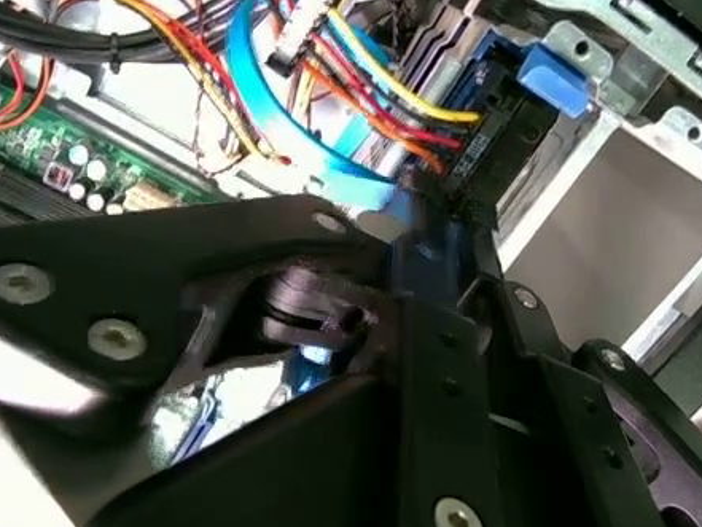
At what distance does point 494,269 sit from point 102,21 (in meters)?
0.233

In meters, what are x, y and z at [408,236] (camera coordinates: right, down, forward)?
(0.012, -0.005, 0.126)

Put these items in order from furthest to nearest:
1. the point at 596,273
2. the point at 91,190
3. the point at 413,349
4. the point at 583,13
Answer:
the point at 91,190 → the point at 596,273 → the point at 583,13 → the point at 413,349

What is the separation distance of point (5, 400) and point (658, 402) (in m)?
0.101

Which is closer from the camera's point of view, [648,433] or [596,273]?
[648,433]

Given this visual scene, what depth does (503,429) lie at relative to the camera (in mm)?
91

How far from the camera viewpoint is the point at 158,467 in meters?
0.072

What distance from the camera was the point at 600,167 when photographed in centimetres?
26.8

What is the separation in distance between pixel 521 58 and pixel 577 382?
0.089m

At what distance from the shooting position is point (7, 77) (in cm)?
28.6

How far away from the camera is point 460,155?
0.511ft

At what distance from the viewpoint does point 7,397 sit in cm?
7.0

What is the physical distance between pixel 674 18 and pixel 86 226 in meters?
0.120

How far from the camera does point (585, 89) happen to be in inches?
5.54

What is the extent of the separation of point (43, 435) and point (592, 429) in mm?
69

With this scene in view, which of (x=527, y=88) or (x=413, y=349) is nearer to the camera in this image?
(x=413, y=349)

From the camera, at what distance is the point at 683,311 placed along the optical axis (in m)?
0.157

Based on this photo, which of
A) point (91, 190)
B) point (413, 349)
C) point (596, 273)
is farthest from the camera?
point (91, 190)

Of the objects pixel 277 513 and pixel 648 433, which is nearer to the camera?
pixel 277 513

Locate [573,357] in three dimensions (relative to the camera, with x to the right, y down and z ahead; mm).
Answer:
(43, 18, 118)

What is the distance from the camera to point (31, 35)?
219 millimetres

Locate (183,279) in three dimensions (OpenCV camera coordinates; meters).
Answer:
(-0.022, 0.002, 0.084)

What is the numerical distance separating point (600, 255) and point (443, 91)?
0.353 ft
